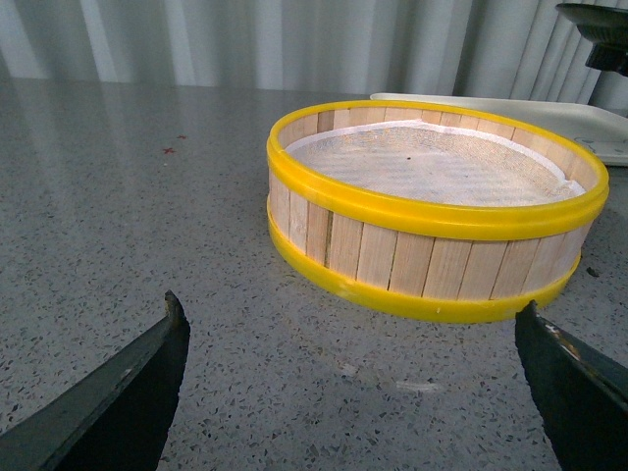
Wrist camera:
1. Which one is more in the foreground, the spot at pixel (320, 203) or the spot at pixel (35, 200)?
The spot at pixel (320, 203)
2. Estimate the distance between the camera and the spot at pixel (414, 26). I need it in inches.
27 inches
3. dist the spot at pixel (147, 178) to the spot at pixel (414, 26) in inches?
22 inches
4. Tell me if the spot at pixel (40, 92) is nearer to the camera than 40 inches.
Yes
